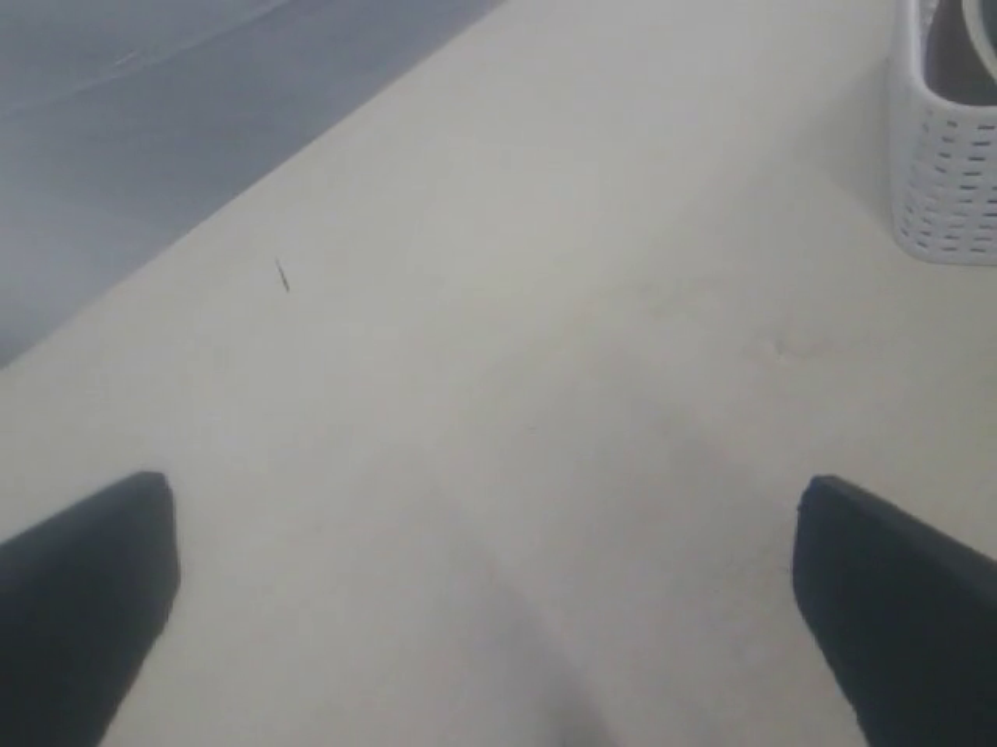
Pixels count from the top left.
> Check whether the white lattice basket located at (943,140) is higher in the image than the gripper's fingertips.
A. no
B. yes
B
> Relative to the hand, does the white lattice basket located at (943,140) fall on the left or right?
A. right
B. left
A
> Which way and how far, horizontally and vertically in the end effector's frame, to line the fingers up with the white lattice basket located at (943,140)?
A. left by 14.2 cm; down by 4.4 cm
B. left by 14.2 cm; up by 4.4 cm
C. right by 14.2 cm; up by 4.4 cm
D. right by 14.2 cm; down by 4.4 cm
C
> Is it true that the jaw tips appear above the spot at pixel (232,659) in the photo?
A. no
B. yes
B
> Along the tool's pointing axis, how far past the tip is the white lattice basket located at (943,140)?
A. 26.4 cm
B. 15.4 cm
B
